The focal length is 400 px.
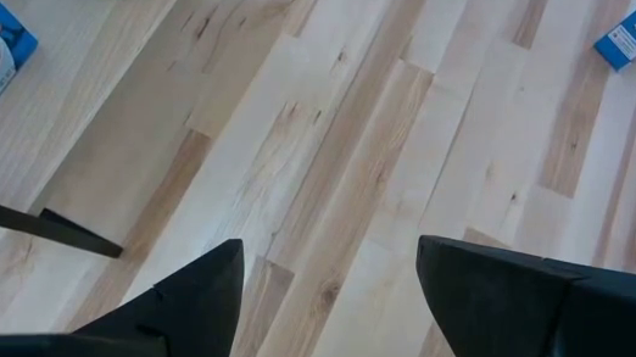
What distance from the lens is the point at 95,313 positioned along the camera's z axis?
13.29 inches

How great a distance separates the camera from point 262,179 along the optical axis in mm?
393

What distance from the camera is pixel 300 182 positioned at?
0.397 metres

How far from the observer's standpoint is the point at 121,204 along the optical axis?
370 mm

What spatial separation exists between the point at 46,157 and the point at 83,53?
75 mm

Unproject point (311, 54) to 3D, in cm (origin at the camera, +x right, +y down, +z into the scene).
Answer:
(-0.8, -13.8, 44.2)

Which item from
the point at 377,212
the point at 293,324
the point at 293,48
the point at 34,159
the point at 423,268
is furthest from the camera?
the point at 293,48

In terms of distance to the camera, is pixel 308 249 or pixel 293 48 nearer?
pixel 308 249

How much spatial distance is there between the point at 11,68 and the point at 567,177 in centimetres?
49.4

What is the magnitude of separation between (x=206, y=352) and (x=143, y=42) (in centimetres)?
24.2

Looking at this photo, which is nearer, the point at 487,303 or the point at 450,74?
the point at 487,303

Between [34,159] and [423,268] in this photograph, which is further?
[34,159]

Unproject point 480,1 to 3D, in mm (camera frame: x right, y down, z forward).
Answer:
(193, -210, 485)

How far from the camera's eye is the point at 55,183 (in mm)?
232

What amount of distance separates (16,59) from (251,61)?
235mm

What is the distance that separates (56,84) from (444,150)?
13.78 inches

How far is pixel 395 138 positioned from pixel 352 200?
8.3 cm

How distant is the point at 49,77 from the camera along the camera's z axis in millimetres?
243

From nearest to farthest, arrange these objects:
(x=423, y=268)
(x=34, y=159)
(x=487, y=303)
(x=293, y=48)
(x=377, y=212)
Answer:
(x=487, y=303)
(x=423, y=268)
(x=34, y=159)
(x=377, y=212)
(x=293, y=48)

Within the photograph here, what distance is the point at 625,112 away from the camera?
456mm

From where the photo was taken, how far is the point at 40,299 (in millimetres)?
336

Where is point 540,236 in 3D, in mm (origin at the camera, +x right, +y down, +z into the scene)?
(221, 58, 403)

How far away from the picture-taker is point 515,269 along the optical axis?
7.3 cm
